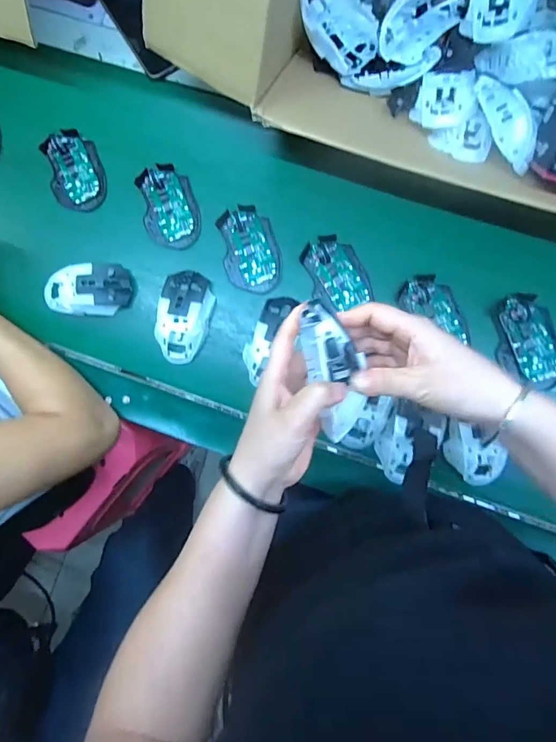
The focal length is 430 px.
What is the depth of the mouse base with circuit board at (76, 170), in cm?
58.6
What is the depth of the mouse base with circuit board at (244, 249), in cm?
55.6
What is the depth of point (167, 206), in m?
0.561
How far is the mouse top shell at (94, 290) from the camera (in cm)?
55.0
